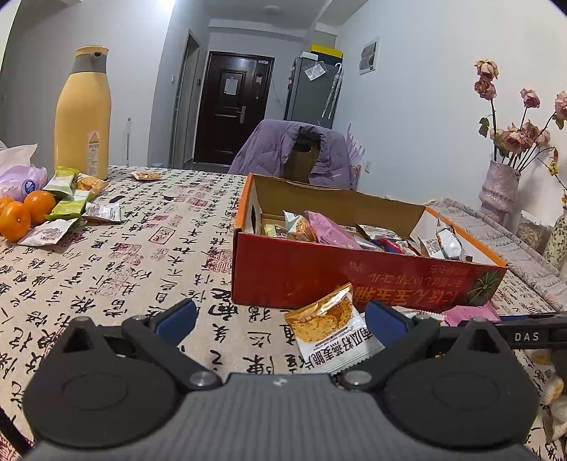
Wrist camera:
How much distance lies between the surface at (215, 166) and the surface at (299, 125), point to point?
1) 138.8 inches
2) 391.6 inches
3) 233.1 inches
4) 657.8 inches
1
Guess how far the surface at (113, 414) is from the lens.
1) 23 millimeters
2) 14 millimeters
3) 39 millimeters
3
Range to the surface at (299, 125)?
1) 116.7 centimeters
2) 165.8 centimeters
1
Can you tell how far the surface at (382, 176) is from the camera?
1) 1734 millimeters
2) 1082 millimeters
1
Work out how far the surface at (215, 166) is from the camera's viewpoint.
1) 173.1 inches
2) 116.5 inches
1
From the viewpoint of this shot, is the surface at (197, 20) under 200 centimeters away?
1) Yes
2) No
2
